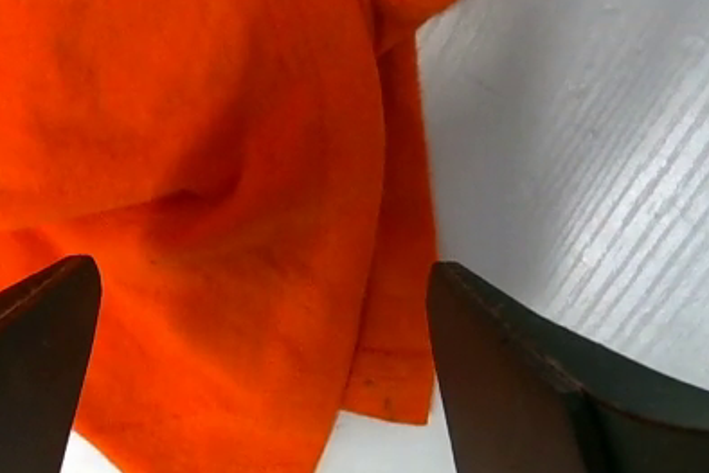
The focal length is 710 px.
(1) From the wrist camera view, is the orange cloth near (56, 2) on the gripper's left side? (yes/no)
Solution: Yes
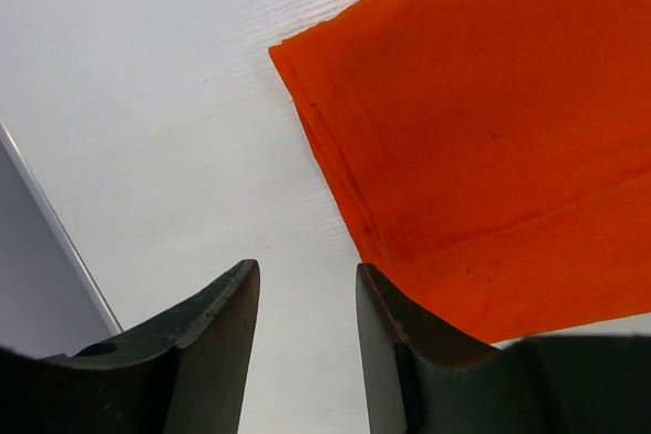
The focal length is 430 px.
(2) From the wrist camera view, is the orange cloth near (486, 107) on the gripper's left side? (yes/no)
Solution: No
